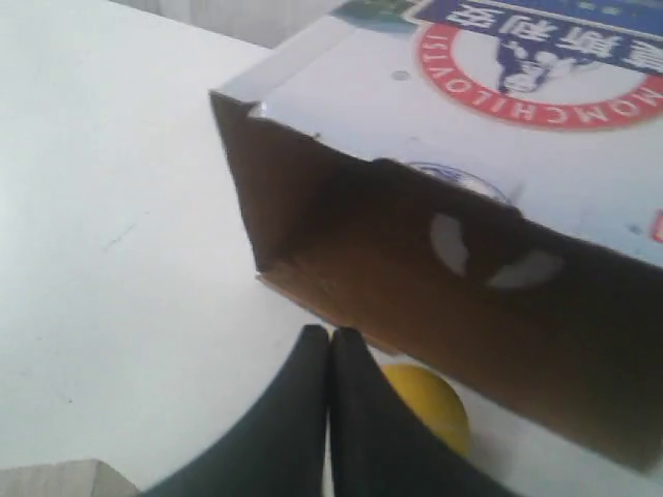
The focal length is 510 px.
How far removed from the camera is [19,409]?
0.287 meters

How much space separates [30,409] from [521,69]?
30.7 cm

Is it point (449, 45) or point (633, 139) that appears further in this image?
point (449, 45)

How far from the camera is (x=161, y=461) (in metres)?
0.264

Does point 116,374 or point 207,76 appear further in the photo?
point 207,76

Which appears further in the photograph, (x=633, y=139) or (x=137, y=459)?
(x=137, y=459)

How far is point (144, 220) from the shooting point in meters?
0.372

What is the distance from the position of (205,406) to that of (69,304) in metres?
0.120

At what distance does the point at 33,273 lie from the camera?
1.139 feet

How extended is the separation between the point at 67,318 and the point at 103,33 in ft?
1.213

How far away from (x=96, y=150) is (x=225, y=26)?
0.764ft

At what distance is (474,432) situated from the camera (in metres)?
0.264

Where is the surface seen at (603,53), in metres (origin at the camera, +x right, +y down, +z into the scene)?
(0.121, -0.077, 0.228)

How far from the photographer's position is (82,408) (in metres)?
0.285

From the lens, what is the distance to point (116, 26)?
57.3 cm

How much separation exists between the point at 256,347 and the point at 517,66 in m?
0.204

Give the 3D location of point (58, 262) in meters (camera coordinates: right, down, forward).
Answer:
(-0.185, 0.024, 0.352)

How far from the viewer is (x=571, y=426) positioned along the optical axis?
0.260 meters

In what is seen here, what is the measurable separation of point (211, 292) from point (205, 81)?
0.799 ft

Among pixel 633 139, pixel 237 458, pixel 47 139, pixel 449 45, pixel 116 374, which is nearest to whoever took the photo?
pixel 237 458

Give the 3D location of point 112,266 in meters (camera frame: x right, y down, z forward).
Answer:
(-0.147, 0.026, 0.347)

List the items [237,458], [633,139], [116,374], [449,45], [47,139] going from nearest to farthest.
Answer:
1. [237,458]
2. [633,139]
3. [449,45]
4. [116,374]
5. [47,139]

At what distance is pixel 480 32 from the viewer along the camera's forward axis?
0.244 m
